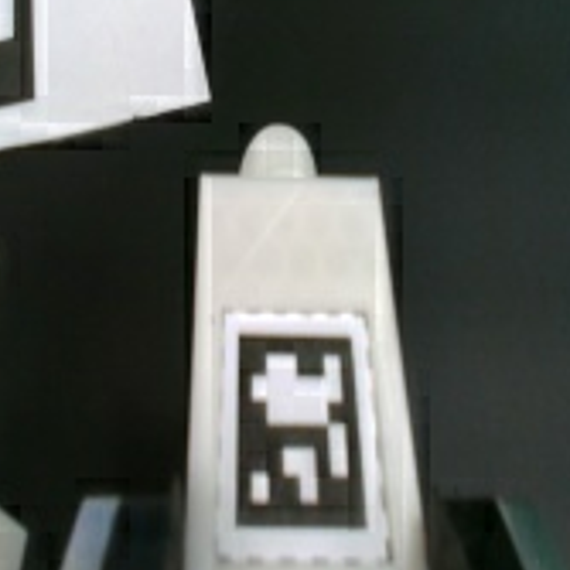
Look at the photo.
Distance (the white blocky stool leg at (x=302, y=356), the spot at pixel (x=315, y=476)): 1.1 cm
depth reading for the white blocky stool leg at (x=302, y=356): 8.2 cm
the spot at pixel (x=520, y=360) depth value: 13.7 cm
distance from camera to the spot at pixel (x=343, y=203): 9.4 cm
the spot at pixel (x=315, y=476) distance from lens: 7.5 cm
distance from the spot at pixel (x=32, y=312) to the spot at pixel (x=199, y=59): 6.9 cm
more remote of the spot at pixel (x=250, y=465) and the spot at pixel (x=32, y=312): The spot at pixel (x=32, y=312)
